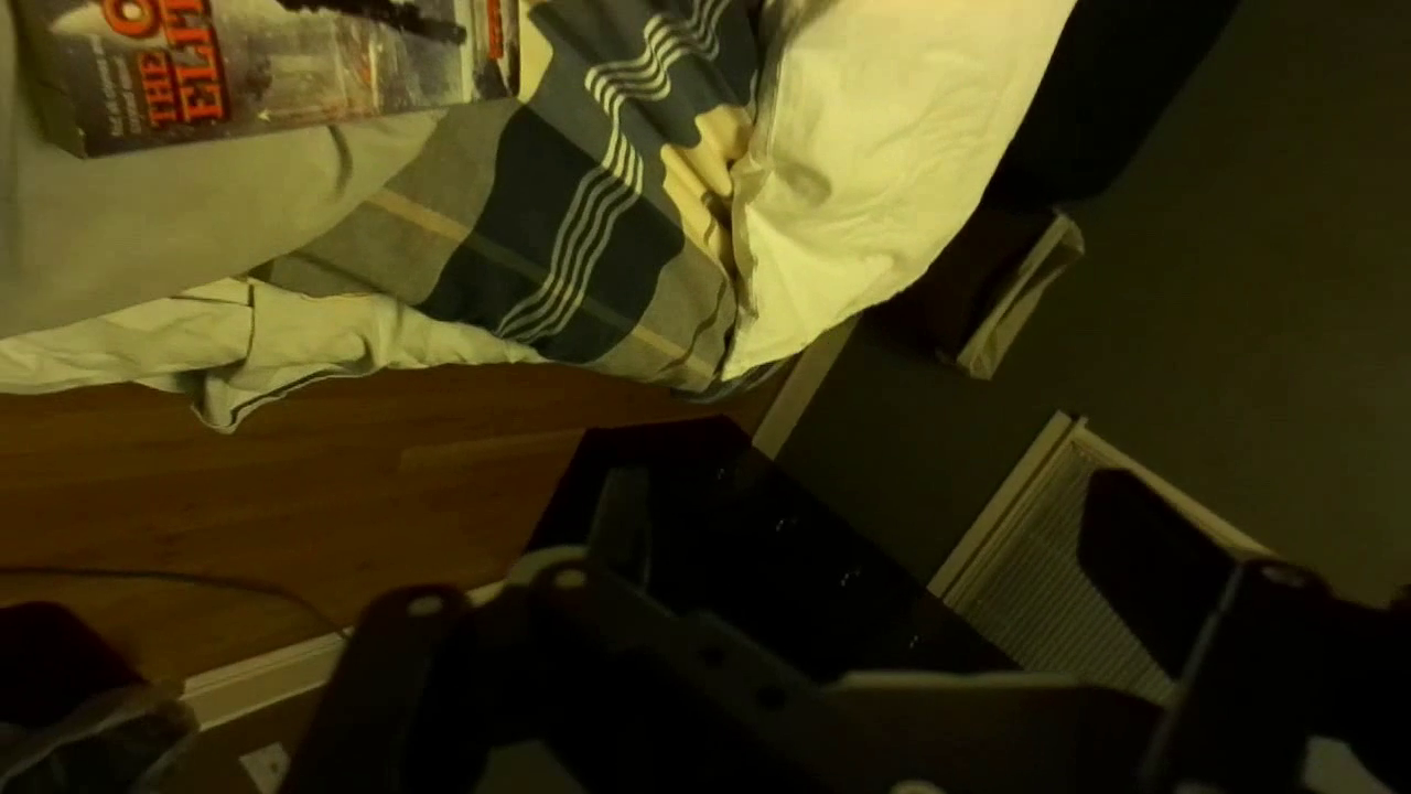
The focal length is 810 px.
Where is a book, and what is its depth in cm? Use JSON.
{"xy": [159, 73], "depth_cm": 25.7}
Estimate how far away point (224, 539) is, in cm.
139.7
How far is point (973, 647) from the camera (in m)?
2.082
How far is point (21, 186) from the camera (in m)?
0.251
